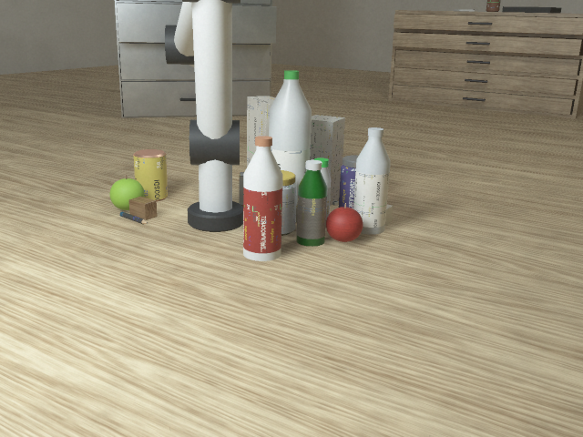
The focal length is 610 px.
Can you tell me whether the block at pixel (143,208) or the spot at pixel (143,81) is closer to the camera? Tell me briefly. The closer one is the block at pixel (143,208).
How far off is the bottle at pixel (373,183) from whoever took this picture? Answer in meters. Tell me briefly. It's 1.20 m away.
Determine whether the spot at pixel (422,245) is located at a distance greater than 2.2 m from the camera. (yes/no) No.
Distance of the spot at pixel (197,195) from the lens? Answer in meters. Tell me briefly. It's about 1.46 m away.
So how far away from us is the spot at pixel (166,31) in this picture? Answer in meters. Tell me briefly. Its depth is about 1.39 m.
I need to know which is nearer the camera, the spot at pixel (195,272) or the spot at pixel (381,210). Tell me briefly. The spot at pixel (195,272) is closer to the camera.
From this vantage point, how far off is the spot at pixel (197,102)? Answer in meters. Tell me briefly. Estimated at 1.15 m.
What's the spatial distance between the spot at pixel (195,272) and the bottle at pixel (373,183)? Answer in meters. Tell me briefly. Close to 0.40 m.
